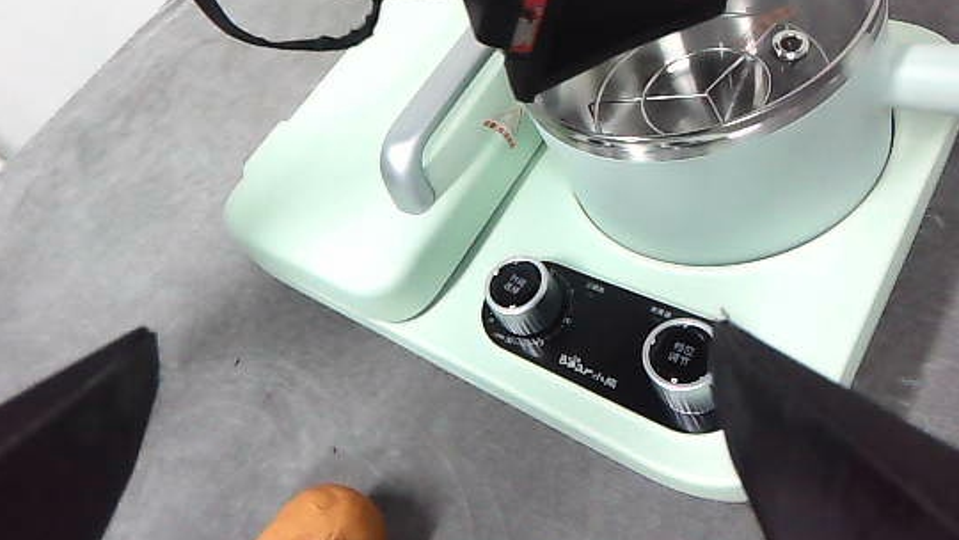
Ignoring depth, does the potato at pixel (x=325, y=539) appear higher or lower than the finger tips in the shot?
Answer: Lower
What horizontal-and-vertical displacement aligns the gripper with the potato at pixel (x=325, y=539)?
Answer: Left: 5.0 cm / down: 22.4 cm
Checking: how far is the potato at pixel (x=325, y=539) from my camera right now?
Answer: 36.9 cm
